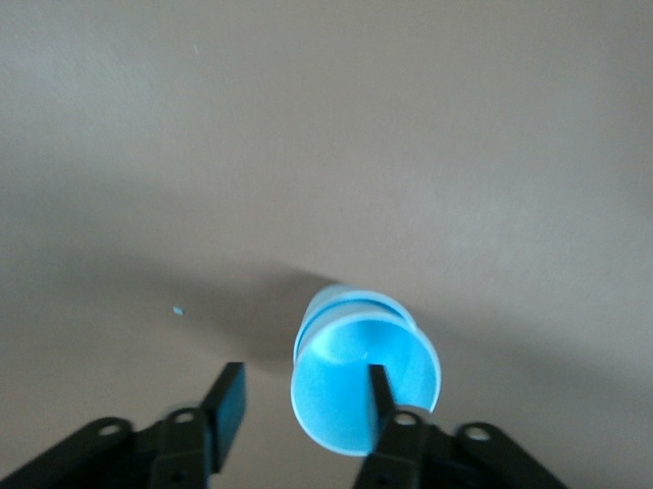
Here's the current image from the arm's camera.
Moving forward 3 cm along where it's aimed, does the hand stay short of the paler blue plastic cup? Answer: yes
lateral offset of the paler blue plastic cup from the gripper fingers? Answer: 1.1 cm to the right
